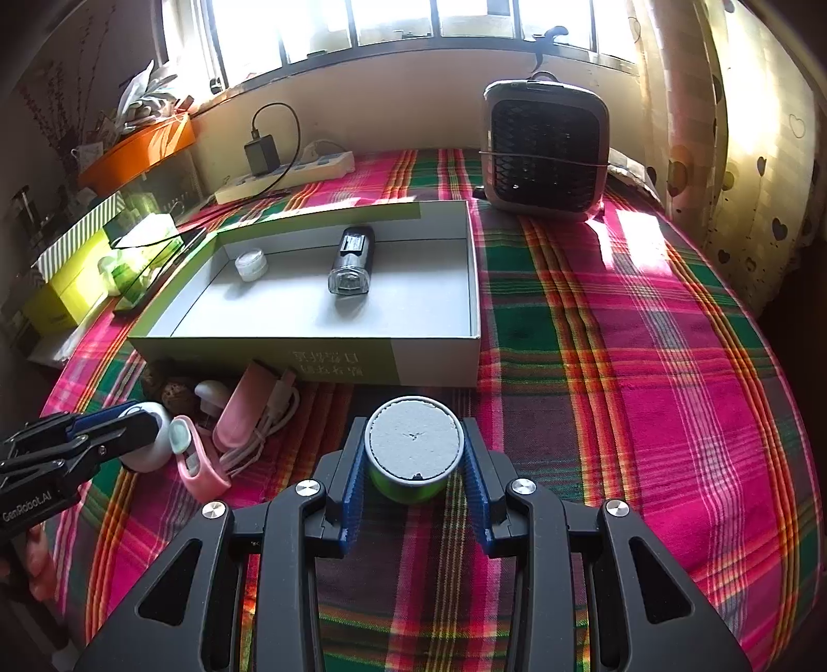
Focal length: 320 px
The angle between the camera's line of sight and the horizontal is 46°.
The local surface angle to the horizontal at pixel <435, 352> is 89°.
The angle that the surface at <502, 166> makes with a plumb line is 2°.
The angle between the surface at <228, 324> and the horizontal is 1°.
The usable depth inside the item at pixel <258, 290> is 3 cm.
